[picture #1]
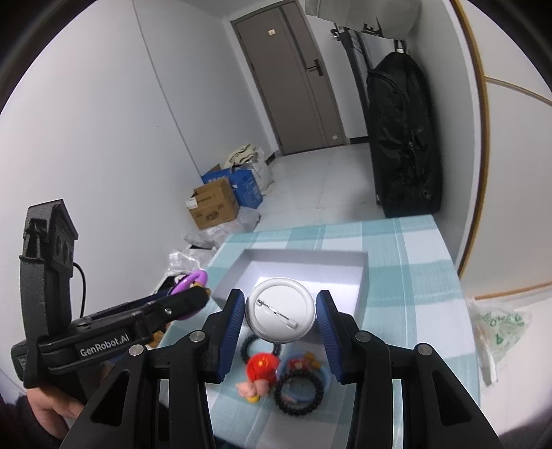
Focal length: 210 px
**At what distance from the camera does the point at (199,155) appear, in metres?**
1.4 m

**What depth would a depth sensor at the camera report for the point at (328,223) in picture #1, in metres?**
1.2 m

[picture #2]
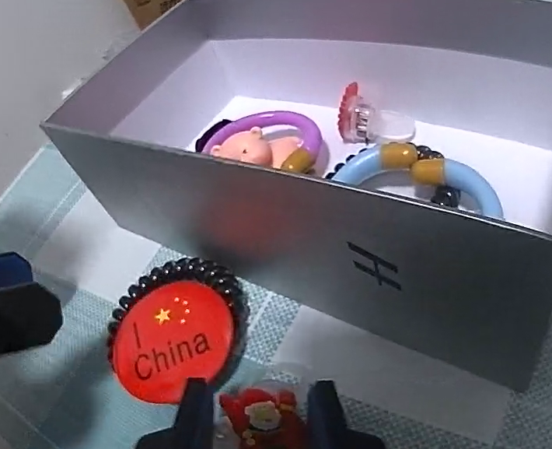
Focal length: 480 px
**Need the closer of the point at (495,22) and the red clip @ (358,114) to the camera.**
the point at (495,22)

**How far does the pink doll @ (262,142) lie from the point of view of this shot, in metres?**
0.2 m

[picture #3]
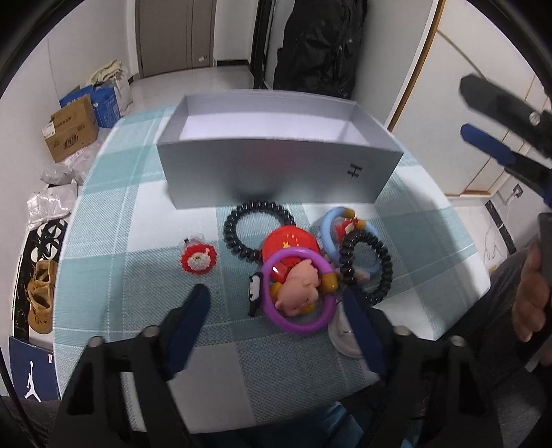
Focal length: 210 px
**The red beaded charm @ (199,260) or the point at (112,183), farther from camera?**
the point at (112,183)

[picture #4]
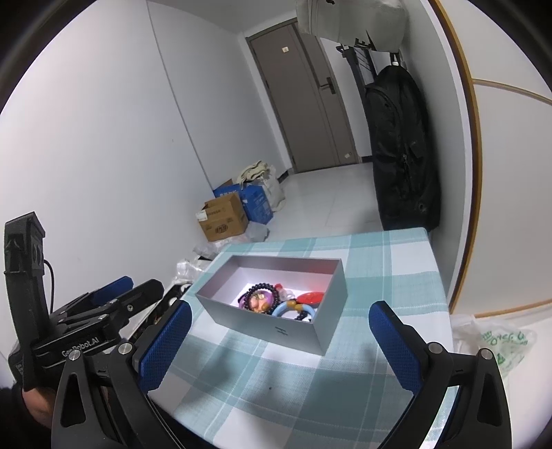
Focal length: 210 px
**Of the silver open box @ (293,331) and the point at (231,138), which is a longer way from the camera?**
the point at (231,138)

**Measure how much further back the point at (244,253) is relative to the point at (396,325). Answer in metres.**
0.4 m

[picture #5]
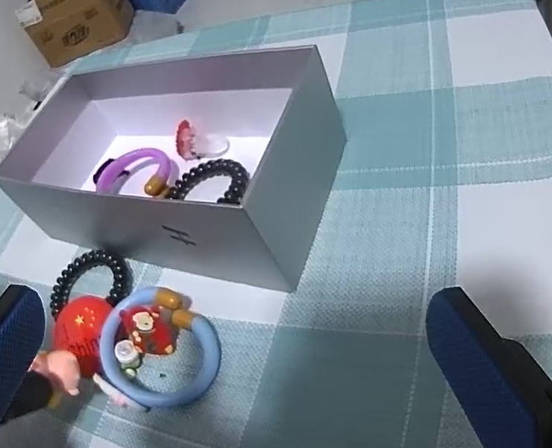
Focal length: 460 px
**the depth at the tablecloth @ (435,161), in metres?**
0.2 m

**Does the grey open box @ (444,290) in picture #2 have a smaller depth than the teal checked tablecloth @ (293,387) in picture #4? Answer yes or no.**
yes

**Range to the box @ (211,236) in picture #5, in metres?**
0.2 m

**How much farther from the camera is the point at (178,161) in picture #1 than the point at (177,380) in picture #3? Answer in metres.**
1.1 m

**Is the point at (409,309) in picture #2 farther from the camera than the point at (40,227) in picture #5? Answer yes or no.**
no

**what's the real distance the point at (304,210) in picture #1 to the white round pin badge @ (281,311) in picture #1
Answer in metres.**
1.2 m

